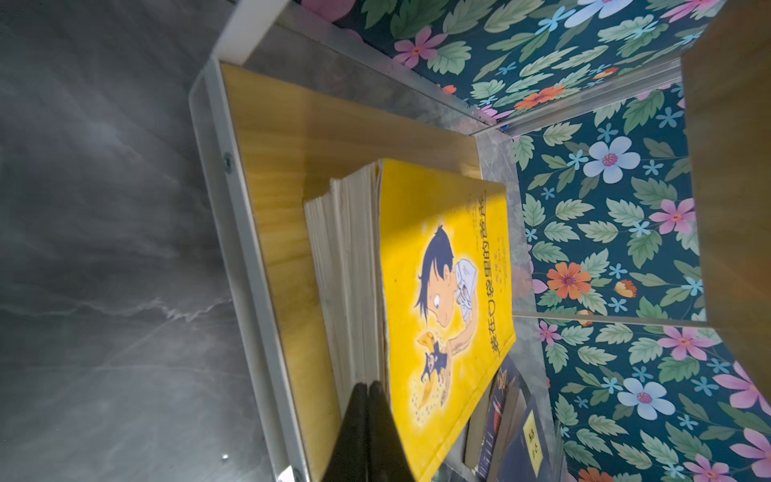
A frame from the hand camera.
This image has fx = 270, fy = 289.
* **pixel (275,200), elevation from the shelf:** 0 millimeters
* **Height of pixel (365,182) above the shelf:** 36 millimeters
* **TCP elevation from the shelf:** 37 millimeters
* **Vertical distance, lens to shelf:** 105 millimeters
